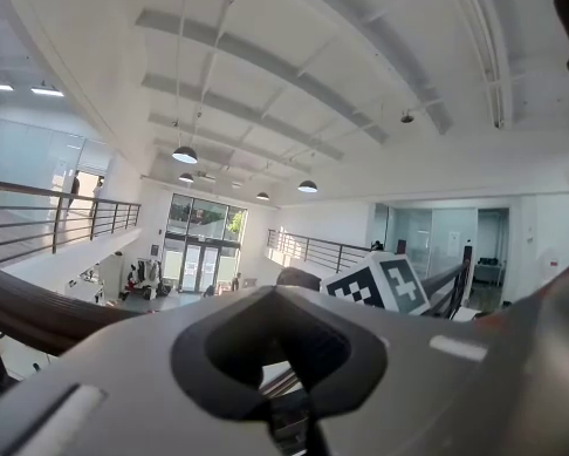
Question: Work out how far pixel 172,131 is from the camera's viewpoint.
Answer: roughly 350.8 centimetres

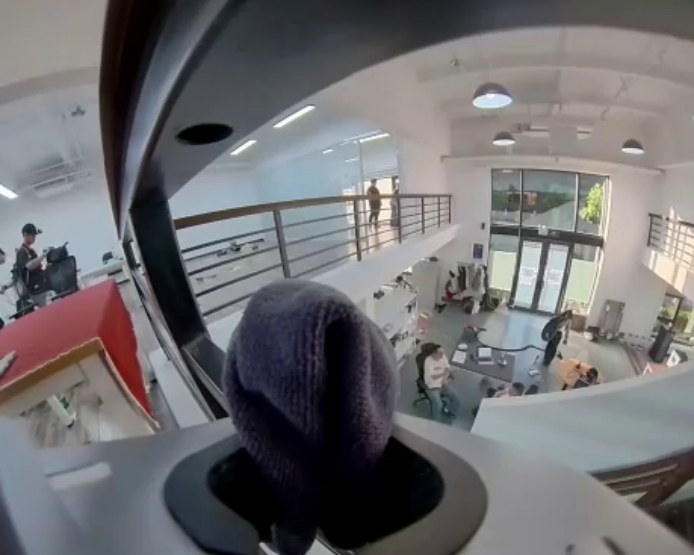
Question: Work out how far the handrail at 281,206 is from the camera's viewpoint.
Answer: roughly 168.4 centimetres

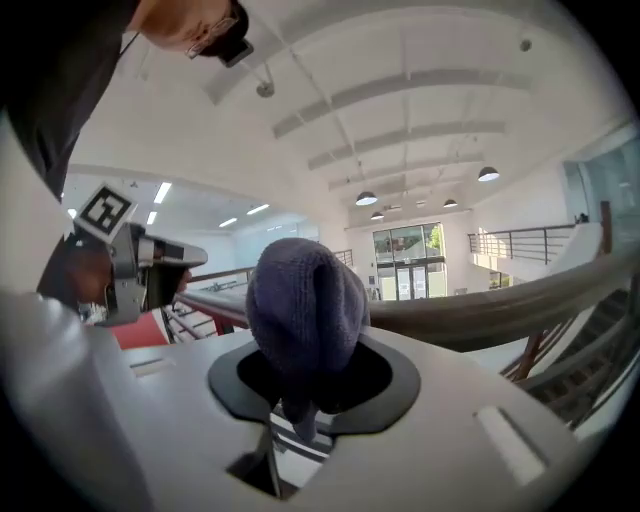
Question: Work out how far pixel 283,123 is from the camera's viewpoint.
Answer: roughly 202.6 centimetres

